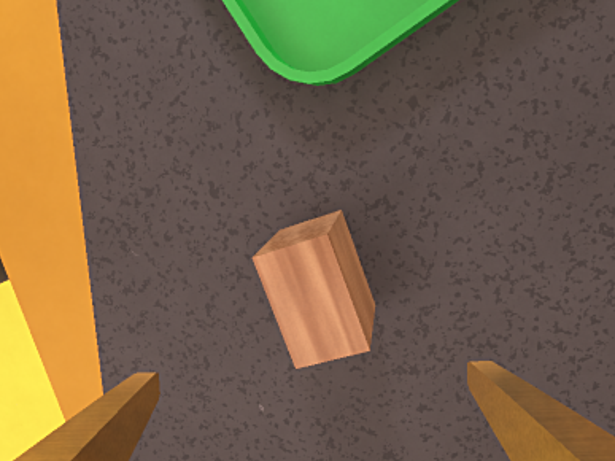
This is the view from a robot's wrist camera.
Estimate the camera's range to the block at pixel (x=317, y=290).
The camera sees the block at pixel (x=317, y=290) at a depth of 17.2 cm.

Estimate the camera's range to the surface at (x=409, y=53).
The camera sees the surface at (x=409, y=53) at a depth of 18.6 cm.

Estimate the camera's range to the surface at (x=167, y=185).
The camera sees the surface at (x=167, y=185) at a depth of 21.8 cm.

